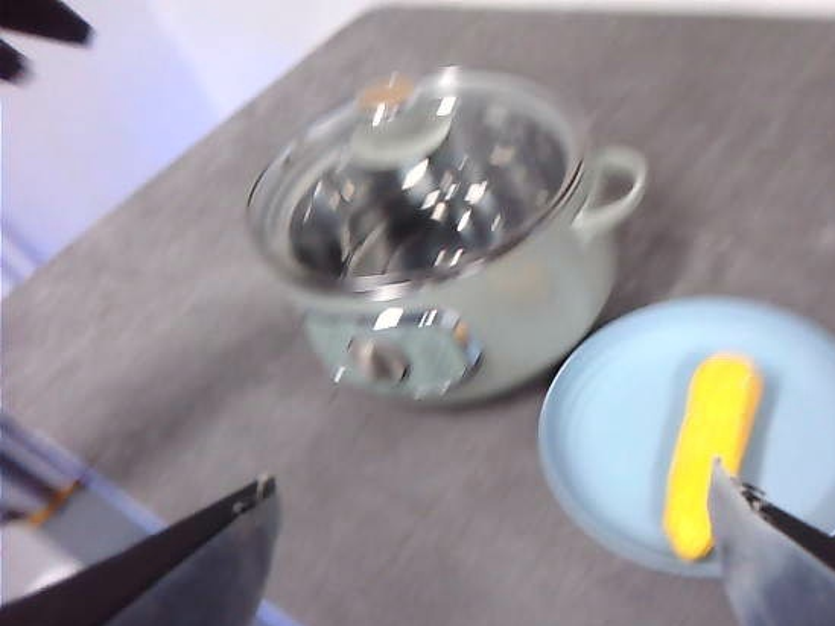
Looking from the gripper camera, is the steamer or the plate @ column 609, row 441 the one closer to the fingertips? plate
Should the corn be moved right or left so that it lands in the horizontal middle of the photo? left
